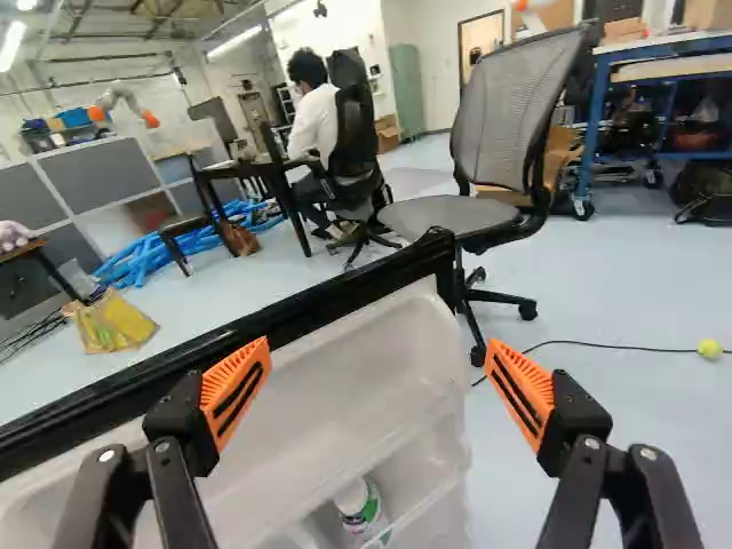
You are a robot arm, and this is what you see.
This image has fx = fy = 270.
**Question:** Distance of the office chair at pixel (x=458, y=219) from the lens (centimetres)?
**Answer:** I'd say 96.8 centimetres.

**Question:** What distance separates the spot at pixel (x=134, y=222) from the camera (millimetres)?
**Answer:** The depth is 2770 millimetres.

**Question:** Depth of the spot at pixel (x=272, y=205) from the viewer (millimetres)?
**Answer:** About 3472 millimetres.

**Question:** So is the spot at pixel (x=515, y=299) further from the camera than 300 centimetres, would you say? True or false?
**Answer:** False.

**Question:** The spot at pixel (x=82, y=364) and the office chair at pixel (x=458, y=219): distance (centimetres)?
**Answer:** About 225.2 centimetres apart.

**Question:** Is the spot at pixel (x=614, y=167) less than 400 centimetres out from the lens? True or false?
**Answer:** True.

